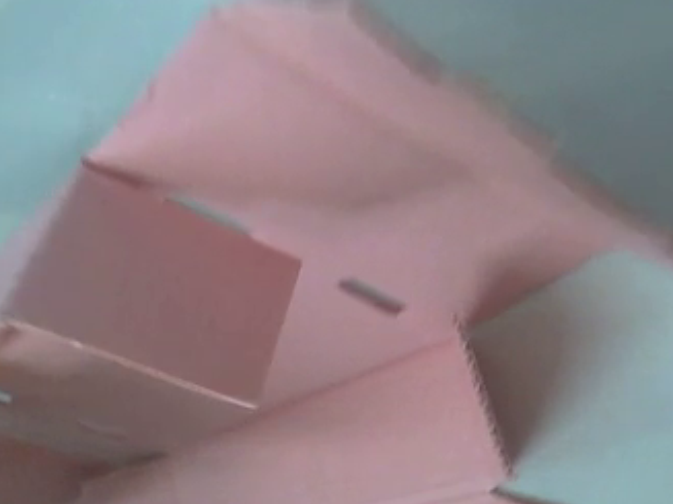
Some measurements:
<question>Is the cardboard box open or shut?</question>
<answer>Open</answer>
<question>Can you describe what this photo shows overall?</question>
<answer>A pinkish cardboard box, with flaps and panels at different angles, fills most of the view. It lies against a plain, pale blue-green background. The picture is rather blurry, especially along the far edge of the cardboard.</answer>
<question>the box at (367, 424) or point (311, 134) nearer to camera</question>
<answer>The nearer one is point (311, 134).</answer>
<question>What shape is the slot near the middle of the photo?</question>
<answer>It is a narrow, elongated slit, roughly rectangular.</answer>
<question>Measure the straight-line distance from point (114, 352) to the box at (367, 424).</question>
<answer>approx 0.103 metres</answer>
